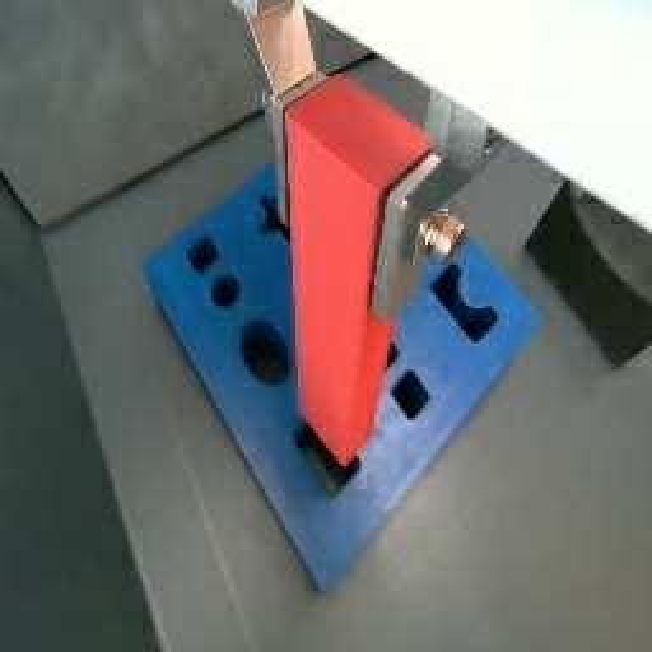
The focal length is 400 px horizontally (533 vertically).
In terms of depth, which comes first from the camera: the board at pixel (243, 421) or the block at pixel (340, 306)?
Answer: I'd say the block.
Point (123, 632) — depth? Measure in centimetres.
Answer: Close to 24.6 cm.
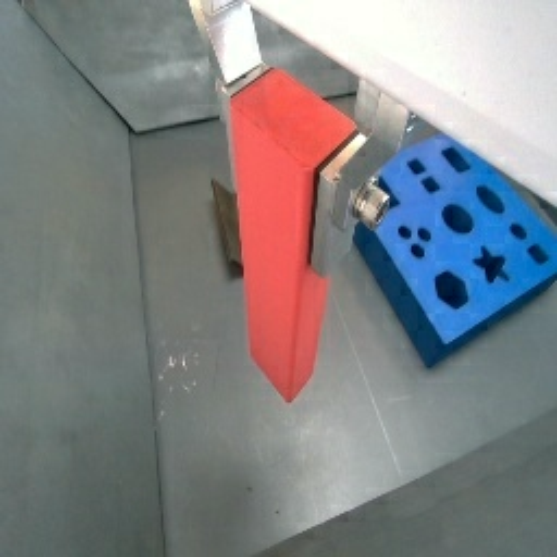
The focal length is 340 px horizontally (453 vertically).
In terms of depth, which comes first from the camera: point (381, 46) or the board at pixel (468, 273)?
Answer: I'd say point (381, 46).
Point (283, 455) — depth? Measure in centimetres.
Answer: Close to 37.3 cm.
